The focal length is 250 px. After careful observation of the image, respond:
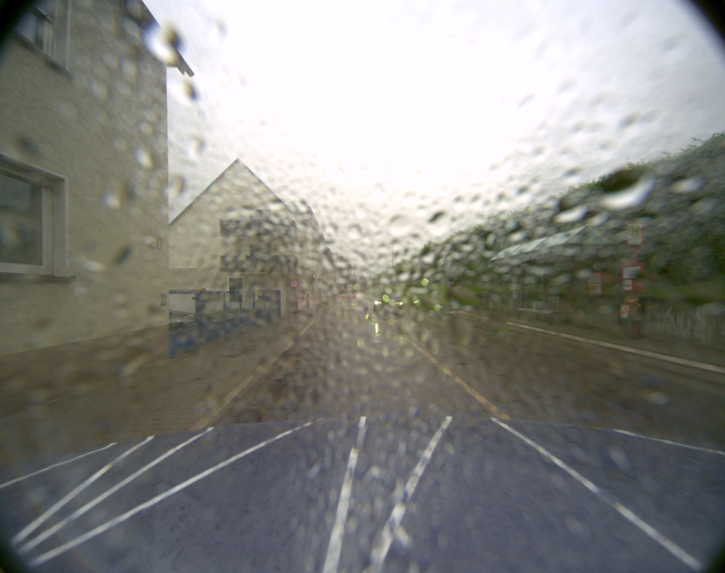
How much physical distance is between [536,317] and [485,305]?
4.19m

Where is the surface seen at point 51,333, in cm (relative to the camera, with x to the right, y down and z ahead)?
(-413, 58, 337)

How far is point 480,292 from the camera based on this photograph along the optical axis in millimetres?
16688

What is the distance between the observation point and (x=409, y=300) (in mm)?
25354

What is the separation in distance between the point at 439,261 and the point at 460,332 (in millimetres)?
16928

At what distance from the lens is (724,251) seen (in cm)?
656

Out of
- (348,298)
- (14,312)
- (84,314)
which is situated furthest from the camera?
(348,298)

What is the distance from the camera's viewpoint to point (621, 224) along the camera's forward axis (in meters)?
8.88

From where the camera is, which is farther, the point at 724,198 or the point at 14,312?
the point at 724,198

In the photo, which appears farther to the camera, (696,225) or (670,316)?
(696,225)

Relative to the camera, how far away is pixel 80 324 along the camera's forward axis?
375 centimetres

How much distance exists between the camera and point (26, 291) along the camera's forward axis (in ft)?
10.1

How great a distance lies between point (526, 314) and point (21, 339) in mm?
13008

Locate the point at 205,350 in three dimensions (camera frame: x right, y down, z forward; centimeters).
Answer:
(-438, 170, 702)

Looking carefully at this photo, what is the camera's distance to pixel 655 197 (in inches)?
302

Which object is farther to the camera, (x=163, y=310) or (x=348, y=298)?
(x=348, y=298)

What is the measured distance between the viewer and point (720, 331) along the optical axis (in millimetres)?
5080

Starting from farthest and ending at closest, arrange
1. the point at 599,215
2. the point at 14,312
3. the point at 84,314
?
the point at 599,215 > the point at 84,314 > the point at 14,312

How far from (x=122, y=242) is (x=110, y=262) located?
16.9 inches

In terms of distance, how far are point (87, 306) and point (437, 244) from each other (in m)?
25.8

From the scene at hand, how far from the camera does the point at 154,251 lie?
519cm

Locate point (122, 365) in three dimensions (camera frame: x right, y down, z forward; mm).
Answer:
(-4162, 1308, 4395)

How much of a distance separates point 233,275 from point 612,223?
23.3 metres
